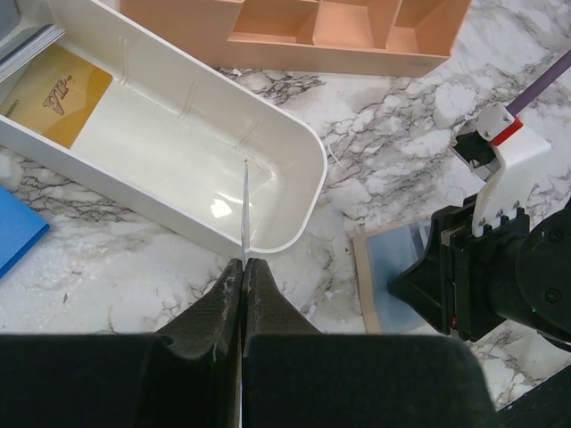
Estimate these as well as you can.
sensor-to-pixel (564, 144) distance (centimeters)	52.5
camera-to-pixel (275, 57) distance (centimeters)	35.1
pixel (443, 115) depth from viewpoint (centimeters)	45.0
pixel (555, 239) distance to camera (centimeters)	17.5
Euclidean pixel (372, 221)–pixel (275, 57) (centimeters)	18.1
